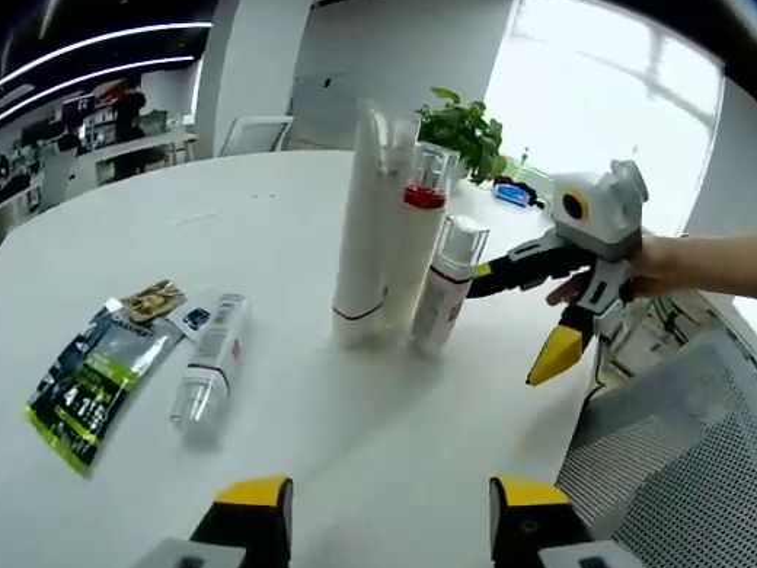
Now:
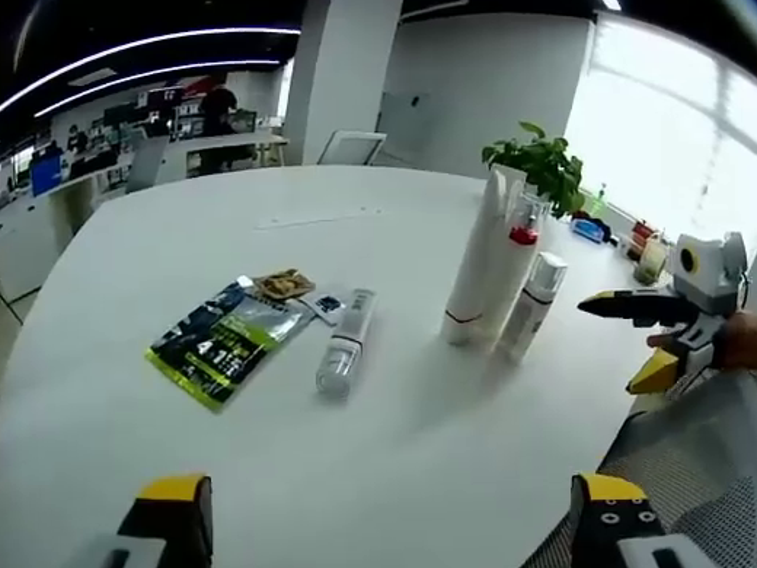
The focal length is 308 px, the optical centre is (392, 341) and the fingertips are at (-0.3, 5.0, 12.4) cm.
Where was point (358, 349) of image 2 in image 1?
[218, 378]
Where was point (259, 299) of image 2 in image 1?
[125, 325]
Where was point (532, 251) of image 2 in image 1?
[438, 216]
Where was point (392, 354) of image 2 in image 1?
[275, 373]
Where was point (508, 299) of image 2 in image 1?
[413, 281]
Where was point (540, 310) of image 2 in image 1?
[456, 292]
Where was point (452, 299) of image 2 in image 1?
[338, 291]
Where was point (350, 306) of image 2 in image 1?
[213, 320]
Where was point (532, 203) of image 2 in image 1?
[435, 156]
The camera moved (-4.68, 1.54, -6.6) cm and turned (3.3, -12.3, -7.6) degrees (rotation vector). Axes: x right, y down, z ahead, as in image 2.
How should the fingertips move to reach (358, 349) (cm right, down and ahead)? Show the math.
Same point in image 1: (218, 378)
Lens distortion: too large to triangulate
Depth by eye ≈ 26.2 cm
Right of the camera = (x - centre x) × depth / focal length = (358 - 392) × 26.2 / 308 = -2.9 cm
Down from the camera = (y - centre y) × depth / focal length = (349 - 341) × 26.2 / 308 = 0.7 cm
Offset = (right, down, depth) - fingertips = (-2.9, 0.7, 26.2) - (-0.3, 5.0, 12.4) = (-2.6, -4.3, 13.8) cm
Would the fingertips close on that exact spot? no
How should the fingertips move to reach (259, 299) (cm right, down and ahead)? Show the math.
Same point in image 1: (125, 325)
Lens distortion: too large to triangulate
Depth by eye ≈ 32.3 cm
Right of the camera ≈ -14.9 cm
Down from the camera ≈ -4.7 cm
Offset = (right, down, depth) - fingertips = (-14.9, -4.7, 32.3) - (-0.3, 5.0, 12.4) = (-14.6, -9.7, 19.9) cm
Would the fingertips close on that exact spot? no
